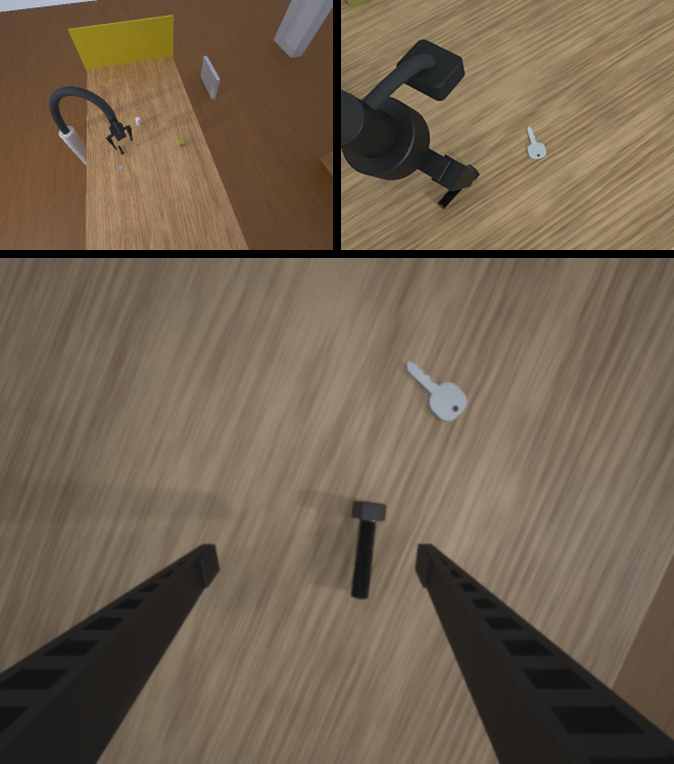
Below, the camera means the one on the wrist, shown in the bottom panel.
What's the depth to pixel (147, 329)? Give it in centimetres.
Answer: It's about 17.3 cm away.
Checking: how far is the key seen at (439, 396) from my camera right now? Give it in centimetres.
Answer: The camera is 17.8 cm from the key seen at (439, 396).
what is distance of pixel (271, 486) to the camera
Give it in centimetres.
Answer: 18.0 cm from the camera.
